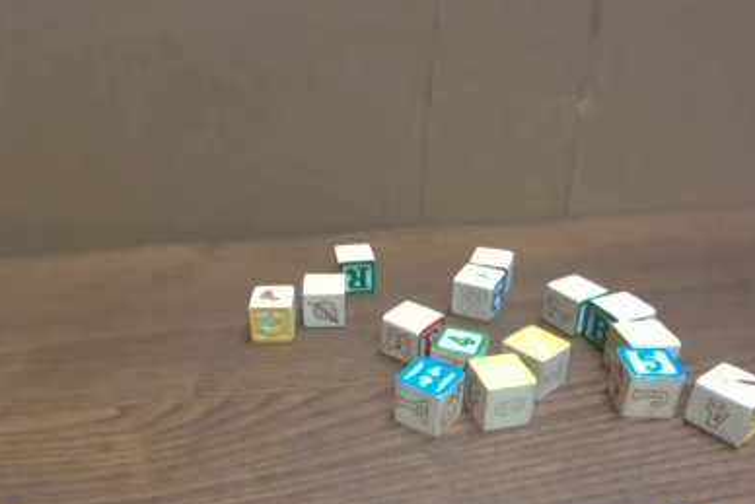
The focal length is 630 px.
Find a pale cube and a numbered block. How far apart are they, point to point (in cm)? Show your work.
Pale cube: pixel (534, 345), depth ≈ 38.7 cm
Numbered block: pixel (499, 376), depth ≈ 35.9 cm
Gap across the image ≈ 3.4 cm
Depth gap = 38.7 - 35.9 = 2.8 cm
Total distance = sqrt(gap across the image^2 + depth gap^2) = sqrt(3.4^2 + 2.8^2) = 4.4 cm
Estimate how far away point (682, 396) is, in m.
0.380
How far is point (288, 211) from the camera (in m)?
0.628
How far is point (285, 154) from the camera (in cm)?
60.0
